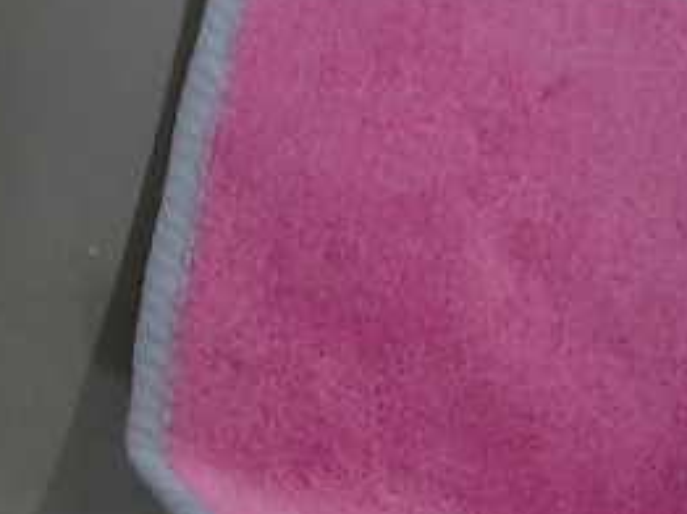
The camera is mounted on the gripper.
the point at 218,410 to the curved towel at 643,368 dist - 97 millimeters.
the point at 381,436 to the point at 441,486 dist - 18 millimeters.
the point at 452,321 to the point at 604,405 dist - 42 millimeters.
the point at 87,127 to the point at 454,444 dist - 98 millimeters.
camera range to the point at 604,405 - 265 millimeters.
